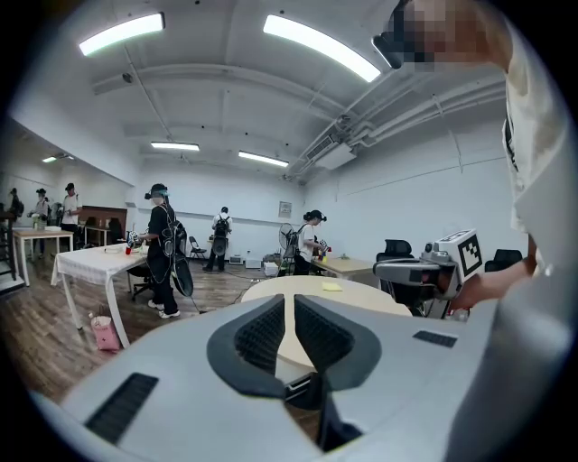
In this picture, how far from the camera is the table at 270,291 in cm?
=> Somewhere near 83 cm.
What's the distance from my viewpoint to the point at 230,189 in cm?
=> Looks like 389 cm.
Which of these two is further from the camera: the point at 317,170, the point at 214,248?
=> It's the point at 317,170.
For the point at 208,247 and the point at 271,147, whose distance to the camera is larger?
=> It's the point at 208,247.
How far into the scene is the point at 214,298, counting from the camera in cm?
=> I'd say 180 cm.
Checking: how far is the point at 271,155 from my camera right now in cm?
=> Around 351 cm.
